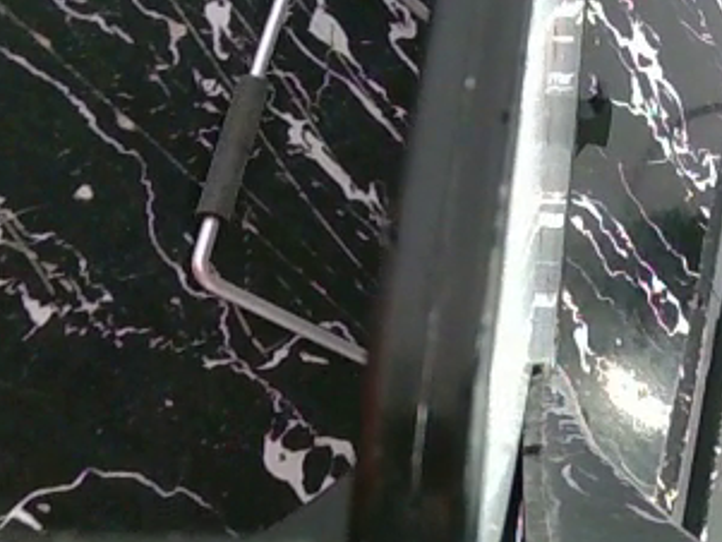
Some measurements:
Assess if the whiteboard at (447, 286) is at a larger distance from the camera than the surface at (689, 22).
no
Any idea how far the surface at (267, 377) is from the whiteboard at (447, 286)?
24.0cm
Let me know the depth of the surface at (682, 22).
56.2cm
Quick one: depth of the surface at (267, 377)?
30.1cm
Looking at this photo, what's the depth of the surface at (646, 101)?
50.8cm
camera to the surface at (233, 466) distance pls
28.6cm
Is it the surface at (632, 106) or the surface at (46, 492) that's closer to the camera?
the surface at (46, 492)
